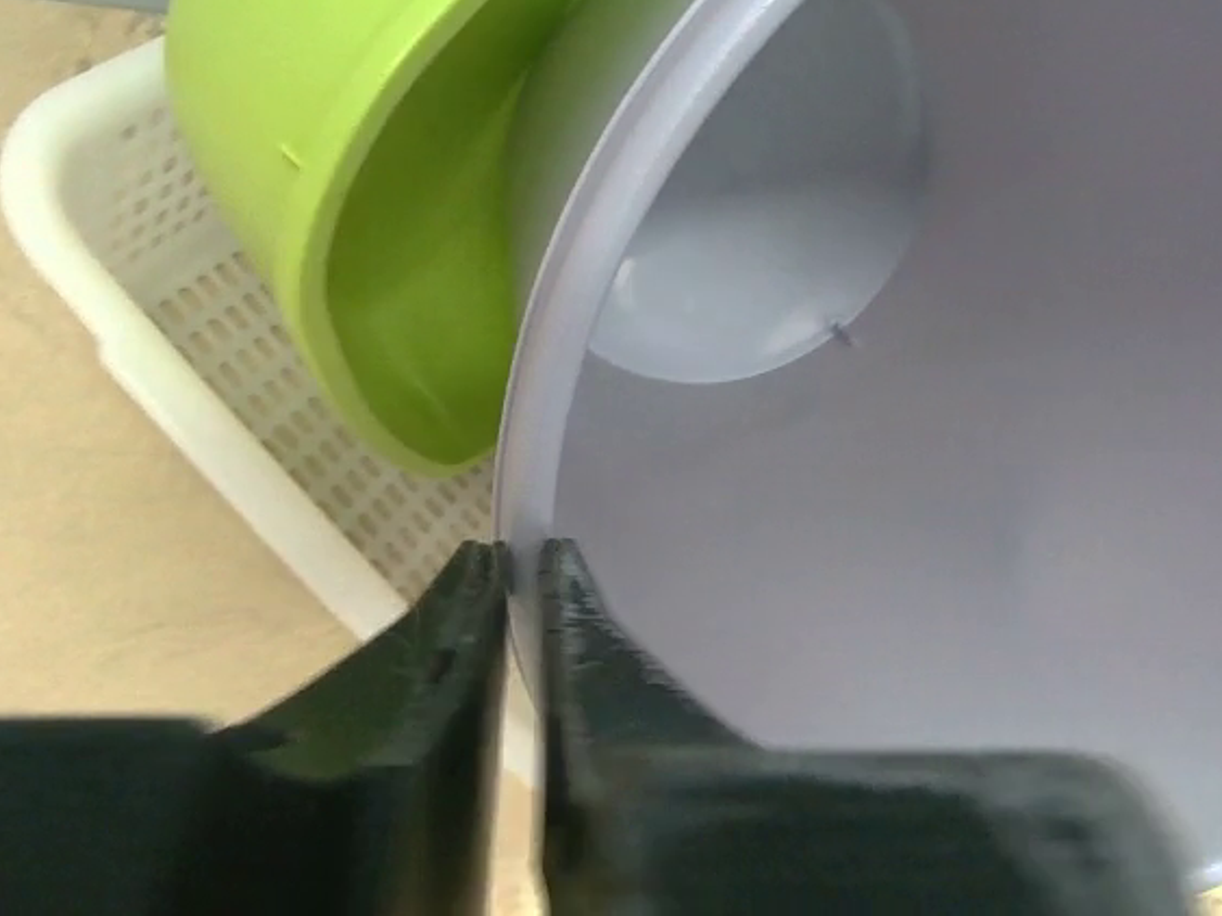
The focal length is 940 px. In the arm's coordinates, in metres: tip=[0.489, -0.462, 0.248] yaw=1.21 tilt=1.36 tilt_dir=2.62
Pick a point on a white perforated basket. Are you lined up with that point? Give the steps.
White perforated basket: pixel (116, 226)
Spot straight below the gripper: (134, 715)
Gap right in the picture ≈ -0.051 m
Gap up in the picture ≈ 0.132 m
Picture right, in the arm's axes = (cos(yaw), sin(yaw)) = (cos(1.21), sin(1.21)) = (0.353, 0.936)
Picture up, in the arm's axes = (-sin(yaw), cos(yaw)) = (-0.936, 0.353)
Move = gap right × picture right + gap up × picture up = -0.051 × (0.353, 0.936) + 0.132 × (-0.936, 0.353) = (-0.142, -0.001) m
Goal = tip + move = (0.489, -0.462) + (-0.142, -0.001) = (0.347, -0.463) m
Length of the move = √((-0.142)² + (-0.001)²) = 0.142 m
Lined up (within 0.02 m)? 0.142 ≥ 0.02, so no
